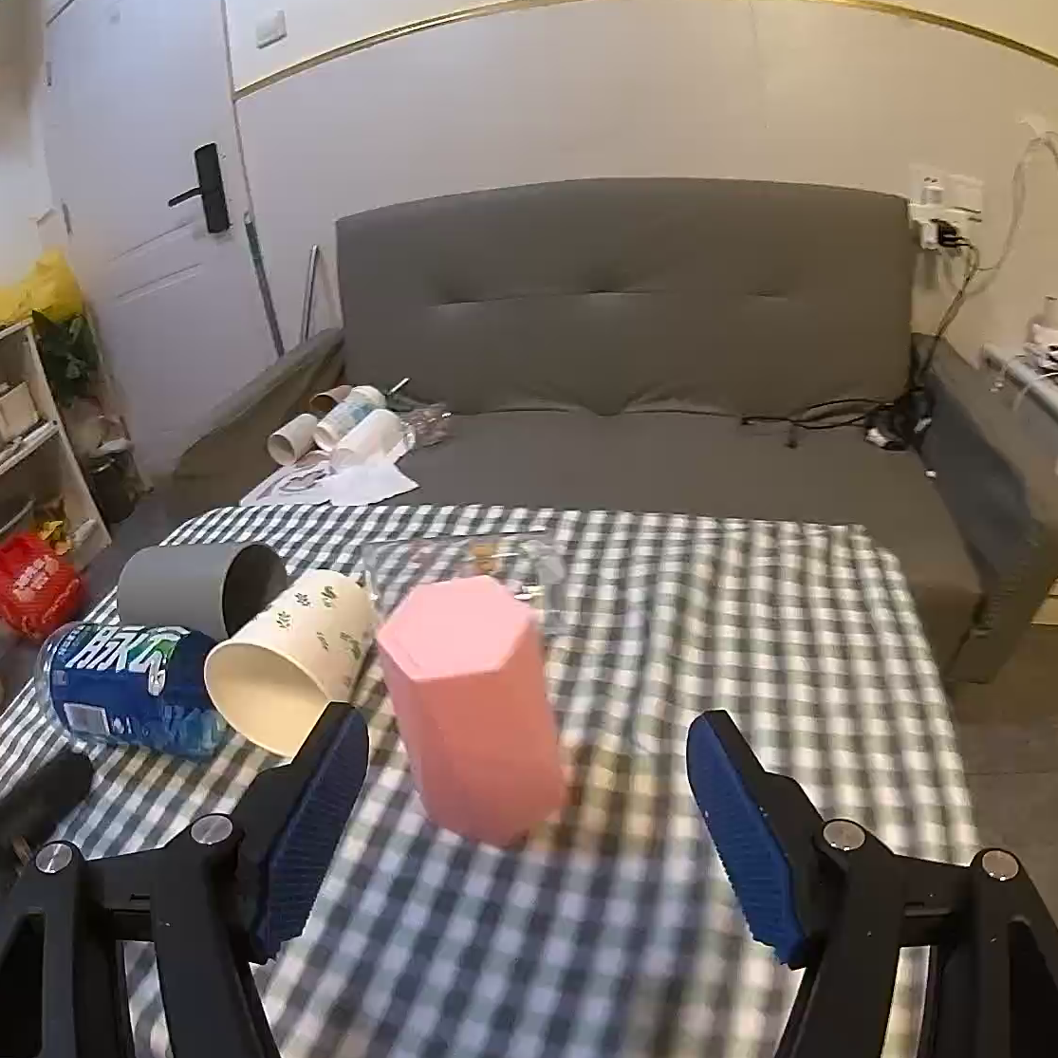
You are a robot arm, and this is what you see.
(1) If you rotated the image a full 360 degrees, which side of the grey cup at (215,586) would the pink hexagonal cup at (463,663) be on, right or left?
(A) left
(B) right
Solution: (B)
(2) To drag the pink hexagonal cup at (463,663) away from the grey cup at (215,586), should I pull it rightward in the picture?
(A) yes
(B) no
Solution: (A)
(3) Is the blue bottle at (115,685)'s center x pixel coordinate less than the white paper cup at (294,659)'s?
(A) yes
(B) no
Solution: (A)
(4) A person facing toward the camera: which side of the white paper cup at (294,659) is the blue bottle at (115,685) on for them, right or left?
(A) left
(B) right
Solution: (B)
